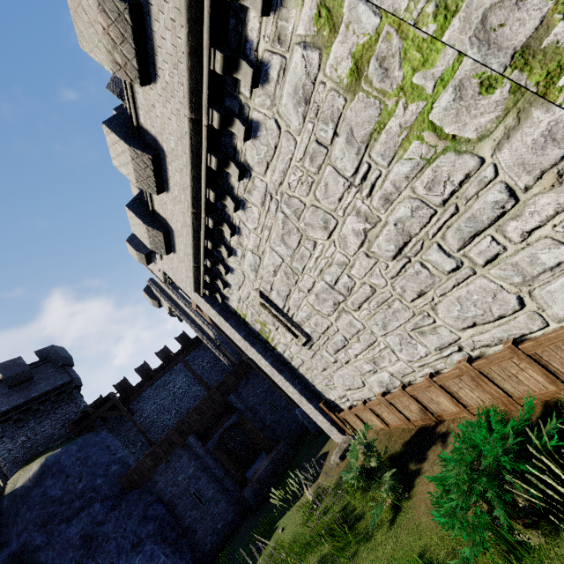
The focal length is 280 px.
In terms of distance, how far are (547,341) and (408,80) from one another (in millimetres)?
4146

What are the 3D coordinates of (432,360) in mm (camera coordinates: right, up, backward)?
(3226, -1693, -6055)

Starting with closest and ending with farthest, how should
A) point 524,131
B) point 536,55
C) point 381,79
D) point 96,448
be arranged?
1. point 536,55
2. point 524,131
3. point 381,79
4. point 96,448

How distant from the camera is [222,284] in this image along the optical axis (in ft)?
34.3

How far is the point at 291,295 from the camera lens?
26.9ft

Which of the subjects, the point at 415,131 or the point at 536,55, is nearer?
the point at 536,55

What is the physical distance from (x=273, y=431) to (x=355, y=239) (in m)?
15.2

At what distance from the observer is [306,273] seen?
7188 millimetres

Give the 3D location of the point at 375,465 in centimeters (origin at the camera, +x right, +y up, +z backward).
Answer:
(213, -417, -640)

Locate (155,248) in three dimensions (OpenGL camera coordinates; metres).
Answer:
(-4.84, 1.26, -10.79)

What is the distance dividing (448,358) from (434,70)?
4957 millimetres

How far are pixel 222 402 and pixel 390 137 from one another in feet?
55.3

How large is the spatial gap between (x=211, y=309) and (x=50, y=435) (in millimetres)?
15655

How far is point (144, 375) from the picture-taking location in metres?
24.2

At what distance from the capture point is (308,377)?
1050cm

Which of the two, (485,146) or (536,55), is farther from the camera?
(485,146)

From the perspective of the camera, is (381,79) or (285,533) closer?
(381,79)

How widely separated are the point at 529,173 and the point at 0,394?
1039 inches

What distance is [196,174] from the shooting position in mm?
7105

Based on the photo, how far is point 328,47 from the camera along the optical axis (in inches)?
158

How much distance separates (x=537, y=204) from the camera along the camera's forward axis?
11.4 feet

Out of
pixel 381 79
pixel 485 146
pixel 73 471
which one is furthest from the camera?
pixel 73 471

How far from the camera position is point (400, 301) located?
5.72m
